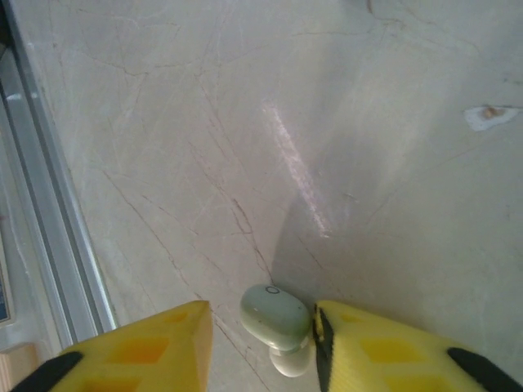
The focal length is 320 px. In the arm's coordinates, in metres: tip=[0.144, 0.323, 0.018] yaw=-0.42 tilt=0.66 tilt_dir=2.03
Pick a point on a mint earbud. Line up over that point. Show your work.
Mint earbud: pixel (276, 314)
Where the gripper would land: (262, 318)
Offset right in the picture ≈ 0.004 m
Offset up in the picture ≈ 0.002 m
Picture right, in the arm's axes = (cos(yaw), sin(yaw)) = (cos(-0.42), sin(-0.42)) = (0.913, -0.408)
Picture up, in the arm's axes = (-sin(yaw), cos(yaw)) = (0.408, 0.913)
Move = offset right * picture right + offset up * picture up = 0.004 * (0.913, -0.408) + 0.002 * (0.408, 0.913) = (0.004, 0.000) m
Target = tip + move = (0.144, 0.323) + (0.004, 0.000) = (0.148, 0.323) m
Distance to move = sqrt(0.004^2 + 0.000^2) = 0.004 m
Lined up before the move (within 0.02 m)? 0.004 < 0.02, so yes
